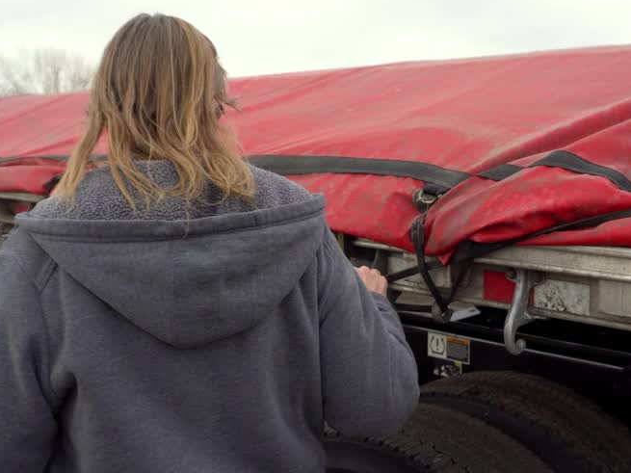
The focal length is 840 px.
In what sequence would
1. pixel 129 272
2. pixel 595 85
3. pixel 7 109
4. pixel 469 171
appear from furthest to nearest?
pixel 7 109
pixel 595 85
pixel 469 171
pixel 129 272

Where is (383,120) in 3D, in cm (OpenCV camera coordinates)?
(24, -40, 292)

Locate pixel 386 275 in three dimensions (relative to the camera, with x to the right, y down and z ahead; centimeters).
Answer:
(19, 10, 226)

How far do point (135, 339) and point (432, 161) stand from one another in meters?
1.22

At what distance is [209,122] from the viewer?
144 centimetres

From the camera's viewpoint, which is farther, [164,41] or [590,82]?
[590,82]

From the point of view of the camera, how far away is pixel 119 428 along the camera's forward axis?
1.37 meters

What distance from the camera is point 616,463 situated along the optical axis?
7.23 ft

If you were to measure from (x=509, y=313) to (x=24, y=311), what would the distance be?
1.05 m

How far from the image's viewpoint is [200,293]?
1.32 meters

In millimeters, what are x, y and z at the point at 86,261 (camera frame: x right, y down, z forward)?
(-347, 38, 1304)

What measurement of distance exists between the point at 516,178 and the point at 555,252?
245 mm

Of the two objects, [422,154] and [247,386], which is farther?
[422,154]

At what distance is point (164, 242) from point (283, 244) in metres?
0.20

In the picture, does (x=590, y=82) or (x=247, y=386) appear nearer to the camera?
(x=247, y=386)

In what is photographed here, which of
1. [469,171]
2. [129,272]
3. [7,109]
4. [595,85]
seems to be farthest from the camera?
[7,109]

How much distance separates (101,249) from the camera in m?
1.30

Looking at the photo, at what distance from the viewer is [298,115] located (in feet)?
11.5

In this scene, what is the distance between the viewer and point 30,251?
53.0 inches

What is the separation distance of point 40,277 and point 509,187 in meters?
1.10

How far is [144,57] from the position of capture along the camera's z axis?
4.61 feet

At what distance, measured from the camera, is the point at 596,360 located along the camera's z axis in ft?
8.25

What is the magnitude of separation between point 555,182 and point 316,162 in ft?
3.07
